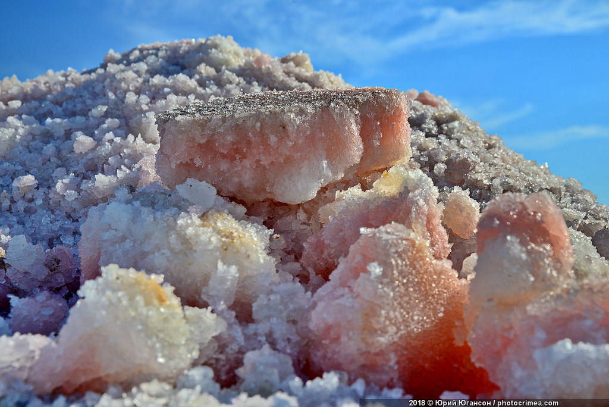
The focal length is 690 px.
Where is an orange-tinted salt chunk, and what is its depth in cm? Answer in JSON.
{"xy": [394, 316], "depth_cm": 33.9}
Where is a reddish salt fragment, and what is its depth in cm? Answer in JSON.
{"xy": [284, 141], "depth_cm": 44.3}
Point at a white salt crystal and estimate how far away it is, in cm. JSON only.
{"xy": [198, 193], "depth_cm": 42.4}
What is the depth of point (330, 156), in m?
0.46
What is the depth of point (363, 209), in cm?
41.5
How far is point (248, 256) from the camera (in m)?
0.38
